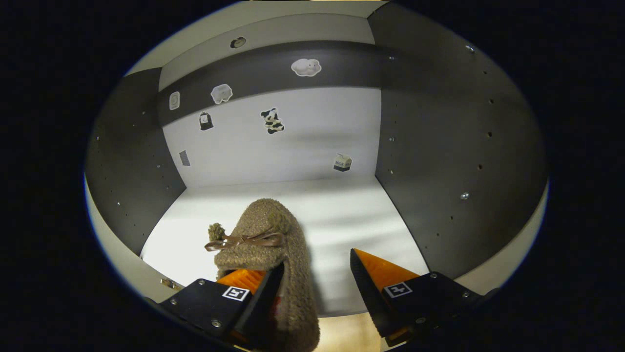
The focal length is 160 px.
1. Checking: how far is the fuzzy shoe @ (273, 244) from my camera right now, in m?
Estimated at 0.115 m.
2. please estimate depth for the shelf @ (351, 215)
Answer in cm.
24.8 cm, roughly.
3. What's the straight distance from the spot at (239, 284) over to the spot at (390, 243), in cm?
About 19.7 cm.
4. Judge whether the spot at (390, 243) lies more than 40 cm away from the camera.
nope
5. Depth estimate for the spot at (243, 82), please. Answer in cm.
The spot at (243, 82) sits about 21.2 cm away.
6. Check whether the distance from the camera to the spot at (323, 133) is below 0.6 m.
yep
